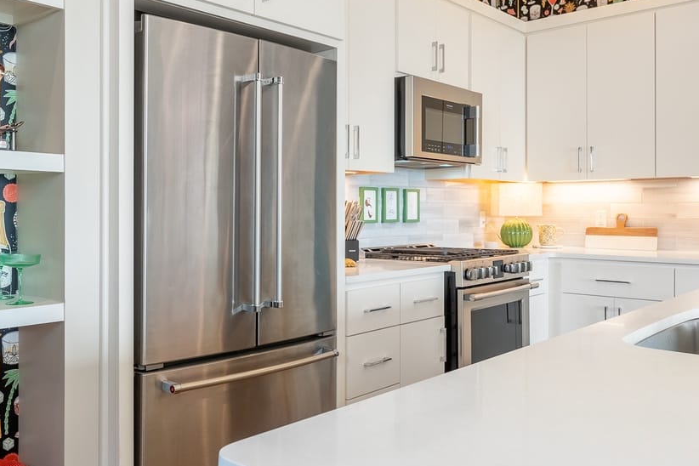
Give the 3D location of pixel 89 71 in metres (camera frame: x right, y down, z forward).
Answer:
(-0.76, -0.47, 2.06)

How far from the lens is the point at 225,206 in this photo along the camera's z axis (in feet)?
7.68

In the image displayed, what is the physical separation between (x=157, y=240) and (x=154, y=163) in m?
0.23

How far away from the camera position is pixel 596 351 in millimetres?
1390

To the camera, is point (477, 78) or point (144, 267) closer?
point (144, 267)

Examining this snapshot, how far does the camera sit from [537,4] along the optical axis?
16.4 ft

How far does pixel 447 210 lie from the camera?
15.2 feet

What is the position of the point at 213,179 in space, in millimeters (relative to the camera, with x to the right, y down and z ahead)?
(-443, -172, 2303)

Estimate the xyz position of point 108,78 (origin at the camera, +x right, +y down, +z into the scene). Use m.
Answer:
(-0.72, -0.46, 2.09)

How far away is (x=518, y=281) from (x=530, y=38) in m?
1.78

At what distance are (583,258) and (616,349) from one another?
302 cm

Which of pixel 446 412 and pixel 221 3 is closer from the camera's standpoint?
pixel 446 412

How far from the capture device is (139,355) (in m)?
2.15

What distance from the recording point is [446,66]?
158 inches

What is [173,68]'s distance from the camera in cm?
219

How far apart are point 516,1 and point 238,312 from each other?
3.61 meters

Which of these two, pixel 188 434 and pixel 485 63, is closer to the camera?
pixel 188 434

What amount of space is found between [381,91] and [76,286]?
6.52 ft

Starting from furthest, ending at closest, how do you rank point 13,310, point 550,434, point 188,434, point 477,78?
point 477,78
point 188,434
point 13,310
point 550,434

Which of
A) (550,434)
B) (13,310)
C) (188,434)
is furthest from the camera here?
(188,434)

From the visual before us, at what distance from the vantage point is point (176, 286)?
7.25 feet

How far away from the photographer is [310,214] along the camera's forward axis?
2.66 m

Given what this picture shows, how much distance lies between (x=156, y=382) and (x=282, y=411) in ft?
1.85
